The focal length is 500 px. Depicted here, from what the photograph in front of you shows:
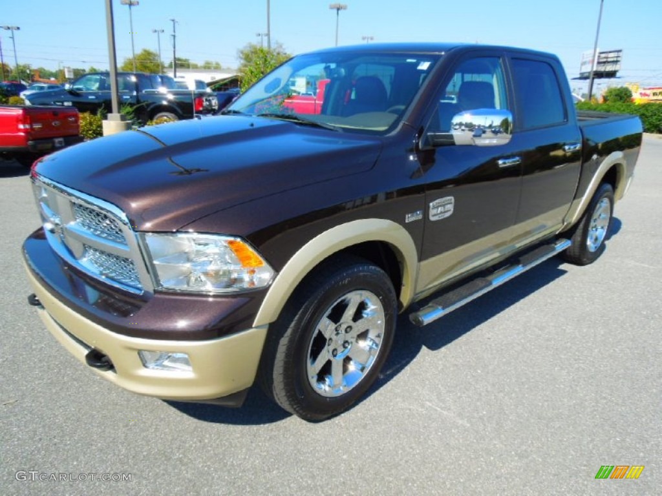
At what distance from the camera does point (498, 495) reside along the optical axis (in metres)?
2.14

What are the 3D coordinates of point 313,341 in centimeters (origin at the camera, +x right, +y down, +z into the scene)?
(-9, 45, 242)

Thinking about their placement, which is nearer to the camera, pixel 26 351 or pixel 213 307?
pixel 213 307

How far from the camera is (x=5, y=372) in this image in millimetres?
2848

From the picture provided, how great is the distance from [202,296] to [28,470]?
3.78ft

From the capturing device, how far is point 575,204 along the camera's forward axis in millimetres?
4391

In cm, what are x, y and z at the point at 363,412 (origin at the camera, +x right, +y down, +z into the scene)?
(17, 88, 266)

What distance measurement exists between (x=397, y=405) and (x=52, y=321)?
1.83 metres

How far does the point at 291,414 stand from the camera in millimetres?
2645

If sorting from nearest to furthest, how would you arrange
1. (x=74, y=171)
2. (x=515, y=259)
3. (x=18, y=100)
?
1. (x=74, y=171)
2. (x=515, y=259)
3. (x=18, y=100)

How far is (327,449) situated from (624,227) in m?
5.98

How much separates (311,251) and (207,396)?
751 millimetres

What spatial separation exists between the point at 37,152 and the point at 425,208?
819cm

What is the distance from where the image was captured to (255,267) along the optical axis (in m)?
1.99

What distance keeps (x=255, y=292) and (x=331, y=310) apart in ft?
1.90

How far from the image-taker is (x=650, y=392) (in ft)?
9.55

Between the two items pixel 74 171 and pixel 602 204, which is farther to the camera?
pixel 602 204

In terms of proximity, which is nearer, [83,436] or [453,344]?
[83,436]

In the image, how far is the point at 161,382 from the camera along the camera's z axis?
2.04m

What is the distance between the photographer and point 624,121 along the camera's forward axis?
5066 mm

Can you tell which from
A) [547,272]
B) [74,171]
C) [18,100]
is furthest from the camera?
[18,100]

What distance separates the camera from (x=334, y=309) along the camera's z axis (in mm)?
2480

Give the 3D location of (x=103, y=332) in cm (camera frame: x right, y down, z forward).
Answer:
(-92, 34, 201)
